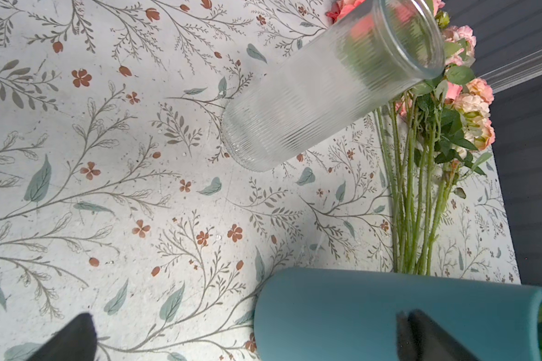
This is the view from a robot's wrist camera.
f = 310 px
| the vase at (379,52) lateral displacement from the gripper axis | right 84 mm |
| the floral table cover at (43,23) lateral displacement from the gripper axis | left 176 mm |
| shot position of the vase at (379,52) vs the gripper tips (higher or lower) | higher |
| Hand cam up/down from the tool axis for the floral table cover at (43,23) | up |
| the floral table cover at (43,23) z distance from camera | 272 mm |
